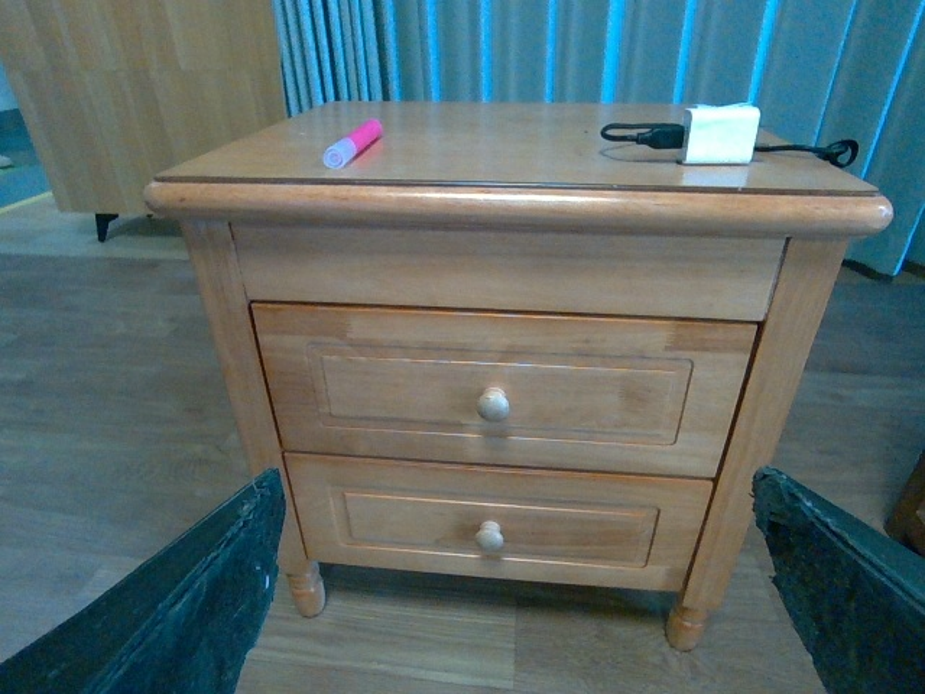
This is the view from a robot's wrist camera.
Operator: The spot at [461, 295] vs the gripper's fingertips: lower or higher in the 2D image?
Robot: higher
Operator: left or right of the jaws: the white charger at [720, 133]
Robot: right
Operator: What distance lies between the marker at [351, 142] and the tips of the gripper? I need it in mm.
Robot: 383 mm
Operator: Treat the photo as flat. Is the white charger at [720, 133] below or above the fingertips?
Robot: above
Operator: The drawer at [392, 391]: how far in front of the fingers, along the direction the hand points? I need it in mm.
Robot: 313 mm
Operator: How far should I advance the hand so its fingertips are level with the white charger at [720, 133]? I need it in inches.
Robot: 13.7 in
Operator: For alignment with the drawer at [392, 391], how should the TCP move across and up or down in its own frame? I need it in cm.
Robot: left 6.7 cm / down 19.0 cm
